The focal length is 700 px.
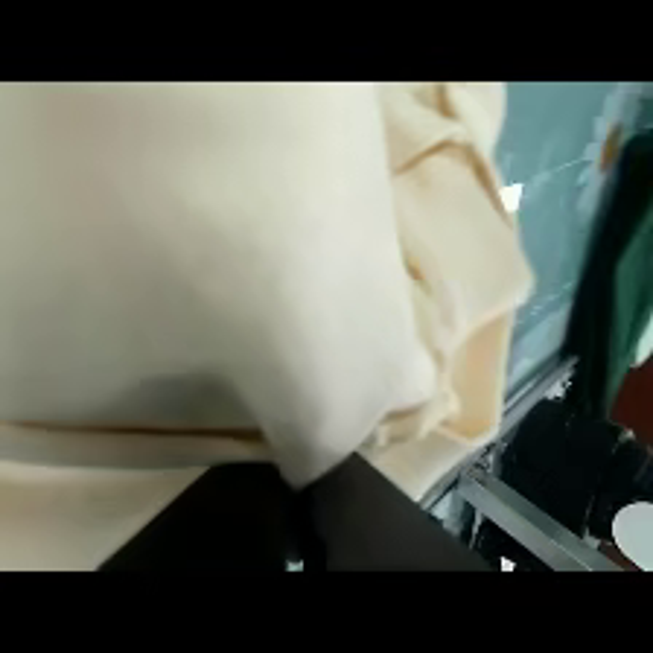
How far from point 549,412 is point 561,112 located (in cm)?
22.5

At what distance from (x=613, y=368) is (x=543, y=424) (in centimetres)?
12.6

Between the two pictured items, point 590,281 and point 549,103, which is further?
point 590,281

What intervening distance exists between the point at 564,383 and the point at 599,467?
136mm

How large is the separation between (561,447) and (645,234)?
0.672 ft

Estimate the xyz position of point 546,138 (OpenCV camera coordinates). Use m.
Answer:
(0.154, -0.127, 0.445)

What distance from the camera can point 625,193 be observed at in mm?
579

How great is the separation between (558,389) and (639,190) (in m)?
0.175

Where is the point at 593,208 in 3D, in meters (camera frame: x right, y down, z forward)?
(0.231, -0.104, 0.561)

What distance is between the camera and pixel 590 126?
1.632 ft

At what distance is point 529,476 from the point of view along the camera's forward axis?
0.510 m

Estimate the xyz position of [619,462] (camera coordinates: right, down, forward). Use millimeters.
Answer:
(220, 87, 489)

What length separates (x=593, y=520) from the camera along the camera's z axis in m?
0.482

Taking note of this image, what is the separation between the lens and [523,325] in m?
0.529

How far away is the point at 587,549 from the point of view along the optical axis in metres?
0.436

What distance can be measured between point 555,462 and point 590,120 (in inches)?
9.64

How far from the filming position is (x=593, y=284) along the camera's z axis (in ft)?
1.994

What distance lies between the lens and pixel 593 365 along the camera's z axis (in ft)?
2.049

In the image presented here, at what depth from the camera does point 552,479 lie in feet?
1.651
